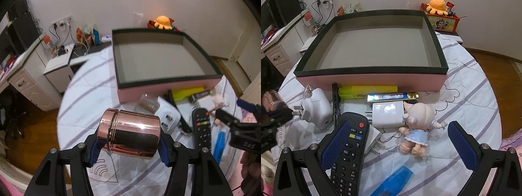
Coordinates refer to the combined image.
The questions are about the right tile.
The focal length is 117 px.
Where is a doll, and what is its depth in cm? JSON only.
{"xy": [417, 127], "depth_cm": 14.8}
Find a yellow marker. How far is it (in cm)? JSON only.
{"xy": [366, 89], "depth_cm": 18.4}
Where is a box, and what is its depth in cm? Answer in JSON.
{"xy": [370, 80], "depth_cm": 17.8}
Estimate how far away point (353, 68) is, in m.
0.159
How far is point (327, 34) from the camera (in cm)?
26.3
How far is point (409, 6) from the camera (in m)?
0.802
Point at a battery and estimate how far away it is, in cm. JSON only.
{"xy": [389, 97], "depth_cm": 17.9}
